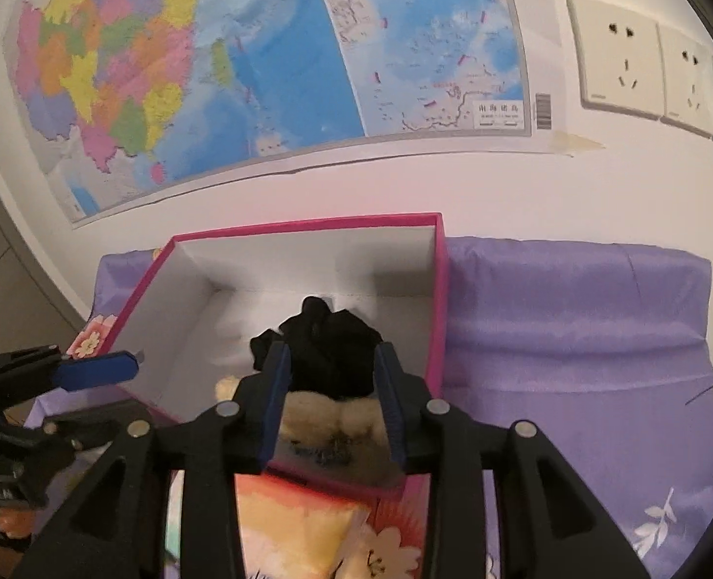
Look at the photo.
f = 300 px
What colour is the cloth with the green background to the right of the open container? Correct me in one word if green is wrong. Purple
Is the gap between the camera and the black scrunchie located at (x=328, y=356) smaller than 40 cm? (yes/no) yes
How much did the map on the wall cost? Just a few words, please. Can't tell from the photo.
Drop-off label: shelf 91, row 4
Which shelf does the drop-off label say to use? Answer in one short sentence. The label says to use shelf 91.
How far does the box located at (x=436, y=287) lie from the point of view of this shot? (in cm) 16.6
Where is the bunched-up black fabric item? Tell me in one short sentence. It is inside the open box with the pink rim.
